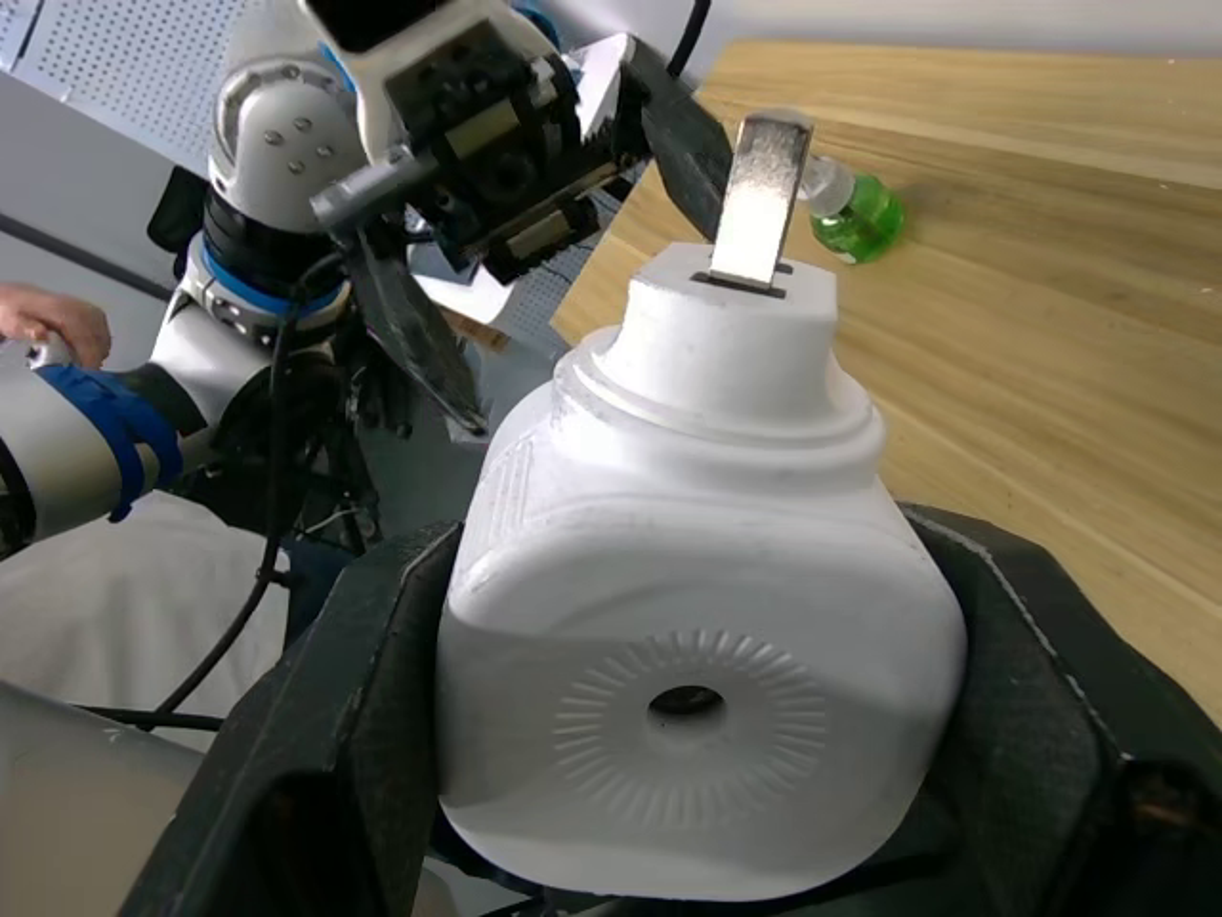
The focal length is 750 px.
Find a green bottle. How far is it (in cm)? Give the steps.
Position in the image: (854, 209)
Edges: (817, 236), (875, 177)
Apparent size = sqrt((875 - 817)**2 + (236 - 177)**2) = 83 px
Real size ~ 4.2 cm
Distance from the camera = focal length * real size / apparent size = 750 * 4.2 / 83 = 38.0 cm
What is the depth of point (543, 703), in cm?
7.6
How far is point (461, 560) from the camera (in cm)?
7.5
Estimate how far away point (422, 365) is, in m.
0.204
